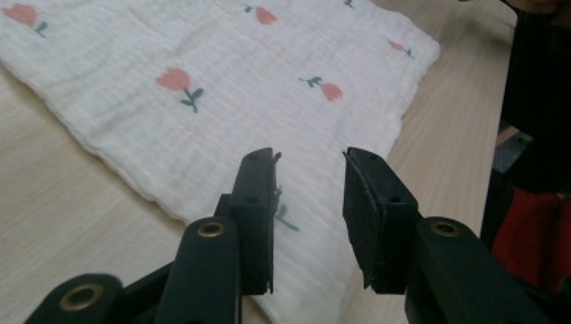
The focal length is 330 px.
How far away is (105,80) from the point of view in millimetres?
158

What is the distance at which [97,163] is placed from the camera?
0.133 metres

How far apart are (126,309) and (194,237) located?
0.017m

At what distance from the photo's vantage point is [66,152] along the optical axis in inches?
5.18

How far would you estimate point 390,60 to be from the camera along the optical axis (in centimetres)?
25.9

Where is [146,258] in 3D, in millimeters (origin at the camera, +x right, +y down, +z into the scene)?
(-50, 35, 119)

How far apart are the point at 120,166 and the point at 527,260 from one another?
28.1 centimetres

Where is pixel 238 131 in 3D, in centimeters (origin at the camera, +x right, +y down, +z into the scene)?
(-2.4, -1.6, 16.7)

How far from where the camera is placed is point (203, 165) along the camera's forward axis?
0.149 meters

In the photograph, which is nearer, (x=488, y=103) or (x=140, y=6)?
(x=140, y=6)

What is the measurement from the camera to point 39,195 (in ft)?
0.390

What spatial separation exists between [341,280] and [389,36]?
0.730 feet

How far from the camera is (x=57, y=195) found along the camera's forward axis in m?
0.121

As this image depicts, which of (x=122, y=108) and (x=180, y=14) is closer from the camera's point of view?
(x=122, y=108)

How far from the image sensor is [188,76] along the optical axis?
177 millimetres

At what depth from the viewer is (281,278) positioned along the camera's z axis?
13.2 centimetres

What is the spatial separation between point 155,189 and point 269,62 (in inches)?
4.41

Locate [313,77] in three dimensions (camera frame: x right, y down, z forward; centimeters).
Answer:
(1.8, -5.4, 21.3)

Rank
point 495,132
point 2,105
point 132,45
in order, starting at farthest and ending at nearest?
point 495,132, point 132,45, point 2,105

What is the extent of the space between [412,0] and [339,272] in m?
0.320

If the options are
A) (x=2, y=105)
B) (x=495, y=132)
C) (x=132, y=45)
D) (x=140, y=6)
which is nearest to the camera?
(x=2, y=105)

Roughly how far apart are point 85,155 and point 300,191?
94mm
